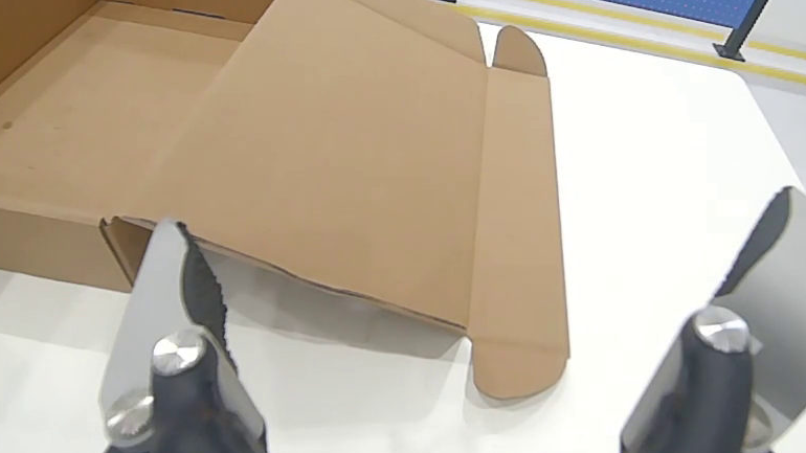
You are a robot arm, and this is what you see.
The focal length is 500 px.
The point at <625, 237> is 0.0 inches above the table.
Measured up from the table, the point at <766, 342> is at 8.5 inches.
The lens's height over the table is 11.1 inches.
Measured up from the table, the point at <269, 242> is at 2.1 inches.
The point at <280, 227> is 2.0 inches above the table.
